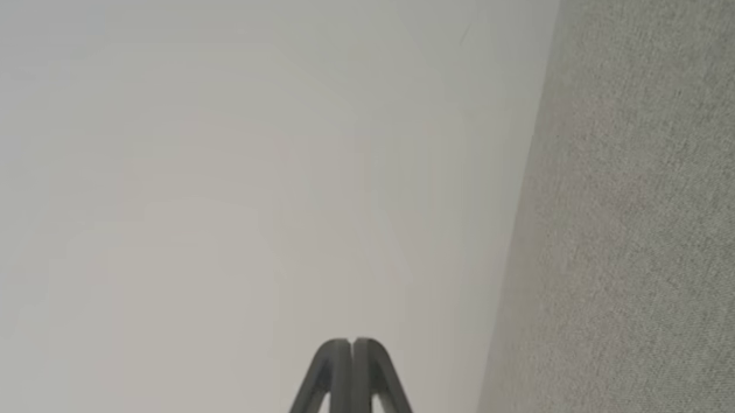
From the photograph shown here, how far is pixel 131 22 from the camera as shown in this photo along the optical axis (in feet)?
1.578

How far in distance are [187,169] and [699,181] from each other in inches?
16.83

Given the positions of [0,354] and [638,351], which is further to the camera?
[0,354]

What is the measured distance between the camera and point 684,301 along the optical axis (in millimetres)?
205

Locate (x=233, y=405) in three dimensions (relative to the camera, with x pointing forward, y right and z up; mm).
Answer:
(615, -147, -218)

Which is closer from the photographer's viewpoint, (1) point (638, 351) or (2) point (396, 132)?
(1) point (638, 351)

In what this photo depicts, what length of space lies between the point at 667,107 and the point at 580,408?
0.491ft

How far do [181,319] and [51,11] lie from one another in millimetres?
299

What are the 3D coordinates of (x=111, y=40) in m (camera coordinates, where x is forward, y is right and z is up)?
(0.483, -0.213, 0.138)

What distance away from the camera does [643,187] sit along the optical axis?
0.236 metres

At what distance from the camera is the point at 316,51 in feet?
1.674

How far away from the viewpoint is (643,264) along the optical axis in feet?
0.763

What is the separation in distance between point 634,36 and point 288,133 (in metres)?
0.331

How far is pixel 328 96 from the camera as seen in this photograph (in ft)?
1.716

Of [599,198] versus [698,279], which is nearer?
[698,279]

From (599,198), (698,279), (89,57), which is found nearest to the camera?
(698,279)

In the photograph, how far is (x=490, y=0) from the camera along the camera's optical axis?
52.0cm

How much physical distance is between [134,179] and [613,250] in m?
0.418

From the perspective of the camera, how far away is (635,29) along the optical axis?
0.253 m

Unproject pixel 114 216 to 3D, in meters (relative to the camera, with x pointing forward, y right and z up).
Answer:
(0.531, -0.236, -0.009)

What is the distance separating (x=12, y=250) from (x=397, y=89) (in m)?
0.389

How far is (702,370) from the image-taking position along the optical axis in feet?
0.633

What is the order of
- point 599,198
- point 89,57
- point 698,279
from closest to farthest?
point 698,279, point 599,198, point 89,57
